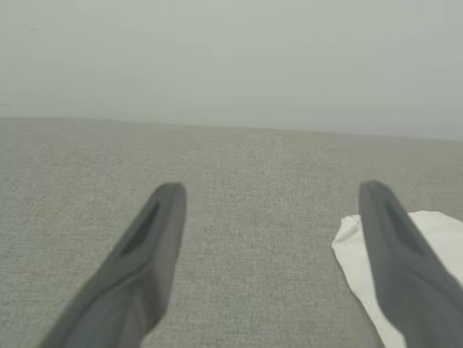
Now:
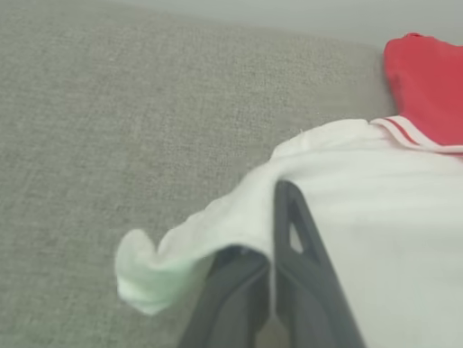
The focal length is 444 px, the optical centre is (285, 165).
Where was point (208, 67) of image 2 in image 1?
[150, 145]
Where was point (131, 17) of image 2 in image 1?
[102, 123]
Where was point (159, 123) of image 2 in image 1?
[114, 177]
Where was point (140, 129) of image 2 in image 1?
[102, 180]
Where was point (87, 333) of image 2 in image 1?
[66, 271]
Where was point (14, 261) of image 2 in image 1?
[27, 245]
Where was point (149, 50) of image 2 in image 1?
[112, 140]
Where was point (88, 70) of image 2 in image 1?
[72, 154]
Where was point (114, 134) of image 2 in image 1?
[86, 184]
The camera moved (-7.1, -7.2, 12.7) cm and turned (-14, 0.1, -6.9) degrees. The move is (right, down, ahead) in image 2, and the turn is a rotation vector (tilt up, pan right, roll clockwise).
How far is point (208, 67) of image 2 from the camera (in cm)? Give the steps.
Match in image 1: (150, 145)
Lens distortion: small
Without the rotation = (150, 145) rotated by (14, -0.1, 6.9) degrees = (153, 16)
Disparity in x = 153 - 208 = -55 px
Pixels from centre = 153 - 285 = -132 px
Depth = (focal length × move right - pixels from centre × move ahead) / disparity = (444 × (-7.1) - (-132) × 12.7) / (-55) = (-3152.4 - (-1676.4)) / (-55) = -1476 / (-55) = 26.8 cm
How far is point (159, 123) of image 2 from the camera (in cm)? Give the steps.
Match in image 1: (114, 177)
Lens distortion: small
Without the rotation = (114, 177) rotated by (14, -0.1, 6.9) degrees = (115, 46)
Disparity in y = 46 - 123 = -77 px
Pixels from centre = 46 - 165 = -119 px
Depth = (focal length × move down - pixels from centre × move ahead) / disparity = (444 × (-7.2) - (-119) × 12.7) / (-77) = (-3196.8 - (-1511.3)) / (-77) = -1685.5 / (-77) = 21.9 cm
